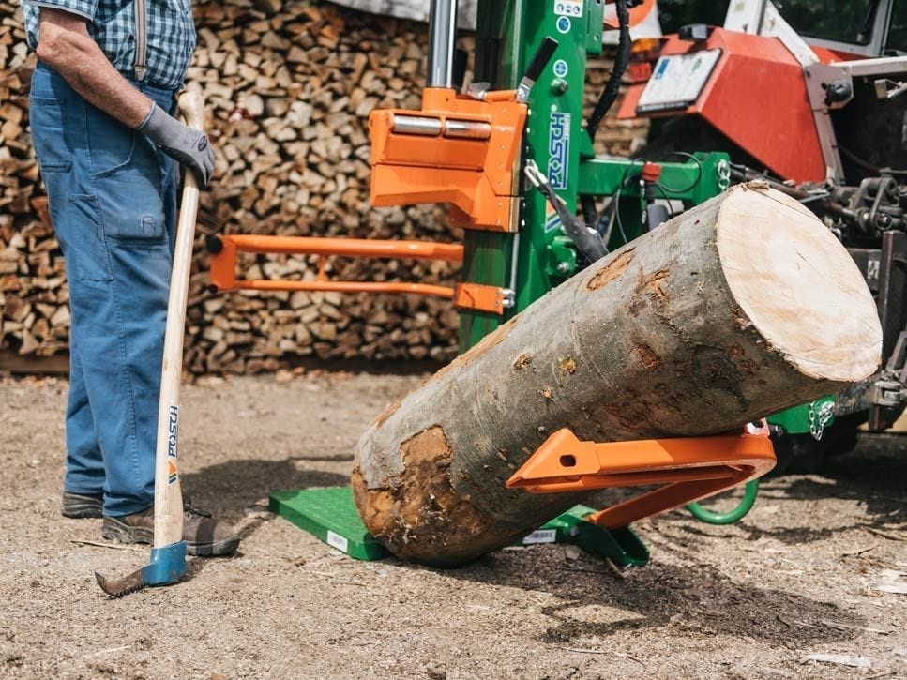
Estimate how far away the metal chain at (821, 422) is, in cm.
387.3
